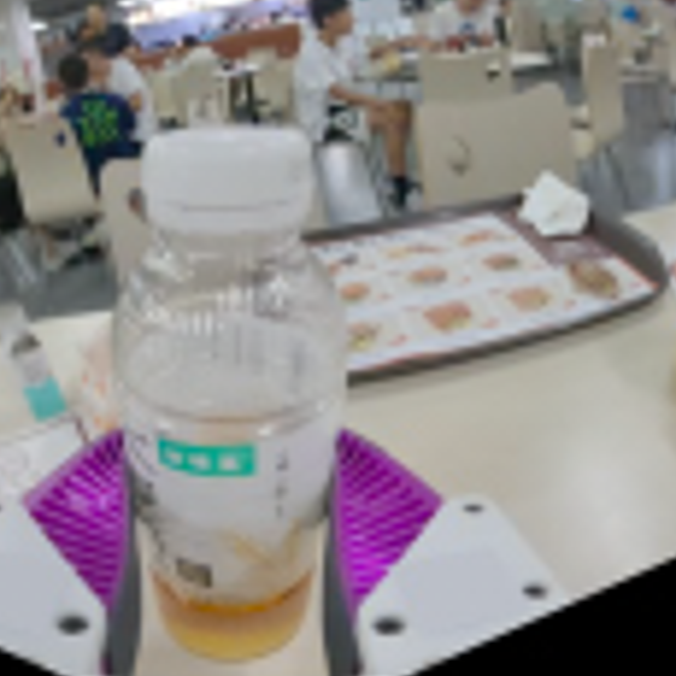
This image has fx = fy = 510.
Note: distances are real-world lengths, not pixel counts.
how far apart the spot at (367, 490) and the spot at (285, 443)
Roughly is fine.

3 cm.

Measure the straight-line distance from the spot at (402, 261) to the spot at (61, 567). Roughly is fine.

53 cm.

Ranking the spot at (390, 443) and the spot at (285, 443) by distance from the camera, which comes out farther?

The spot at (390, 443).

